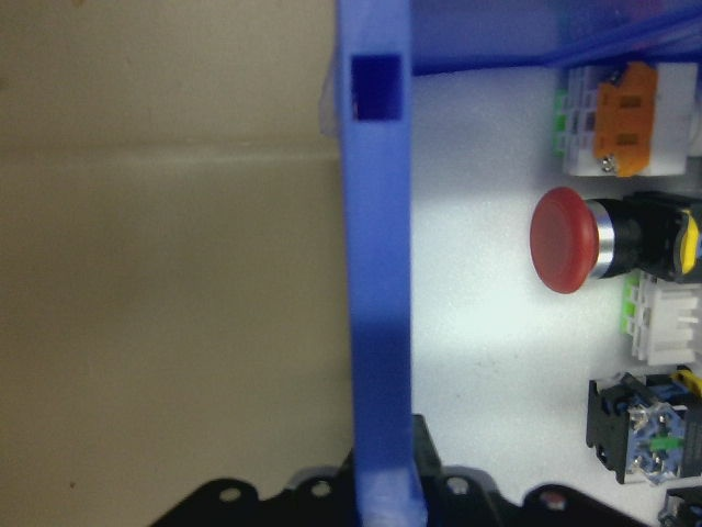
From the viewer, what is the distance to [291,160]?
0.27 metres

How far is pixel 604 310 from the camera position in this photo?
10.96 inches

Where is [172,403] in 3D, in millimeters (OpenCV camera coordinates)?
(-104, 80, 288)

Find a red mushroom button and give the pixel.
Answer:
[564,240]

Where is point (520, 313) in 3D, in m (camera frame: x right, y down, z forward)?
(0.090, 0.028, 0.278)

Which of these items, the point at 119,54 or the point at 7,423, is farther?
the point at 7,423

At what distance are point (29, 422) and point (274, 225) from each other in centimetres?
17.9

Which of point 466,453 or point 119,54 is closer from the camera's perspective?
point 119,54

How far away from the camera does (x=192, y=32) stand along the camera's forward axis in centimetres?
25.1

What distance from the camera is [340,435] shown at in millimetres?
299

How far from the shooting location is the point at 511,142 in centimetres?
25.4

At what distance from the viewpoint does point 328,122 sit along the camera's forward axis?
0.858 ft

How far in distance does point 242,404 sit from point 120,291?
0.09 meters

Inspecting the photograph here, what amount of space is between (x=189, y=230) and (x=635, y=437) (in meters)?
0.26

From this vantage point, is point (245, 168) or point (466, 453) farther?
point (466, 453)

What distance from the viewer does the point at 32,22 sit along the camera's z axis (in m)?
0.25

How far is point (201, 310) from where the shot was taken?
278mm

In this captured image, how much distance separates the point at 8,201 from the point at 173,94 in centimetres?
10.3
